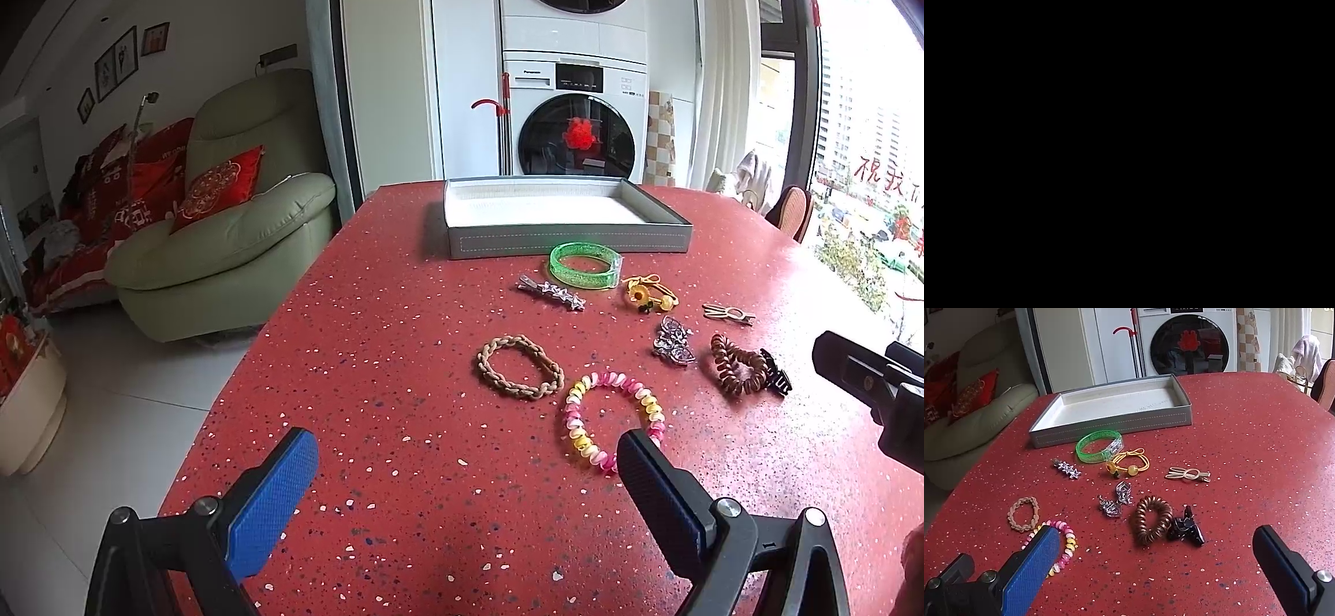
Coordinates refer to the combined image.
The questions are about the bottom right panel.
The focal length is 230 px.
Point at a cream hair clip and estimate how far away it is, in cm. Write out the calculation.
Pixel: (1187, 475)
Opposite edges: (1167, 473), (1209, 476)
Size in the image = sqrt((1209 - 1167)**2 + (476 - 473)**2) = 42 px
Actual size ~ 5.4 cm
Distance from the camera = focal length * actual size / size in the image = 230 * 5.4 / 42 = 29.6 cm
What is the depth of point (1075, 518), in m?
0.245
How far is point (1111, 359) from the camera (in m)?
1.382
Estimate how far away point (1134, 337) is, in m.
1.095
